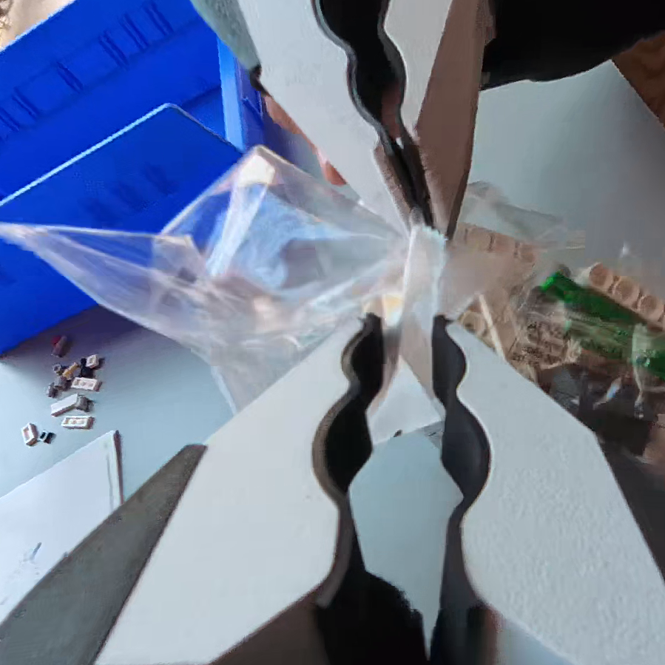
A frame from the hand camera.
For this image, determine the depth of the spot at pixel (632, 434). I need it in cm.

13.1

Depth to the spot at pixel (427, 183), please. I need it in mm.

137

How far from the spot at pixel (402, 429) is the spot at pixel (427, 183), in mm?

57

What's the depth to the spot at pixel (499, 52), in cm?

26.9

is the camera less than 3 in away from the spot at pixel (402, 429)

no

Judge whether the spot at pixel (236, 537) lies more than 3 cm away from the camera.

yes

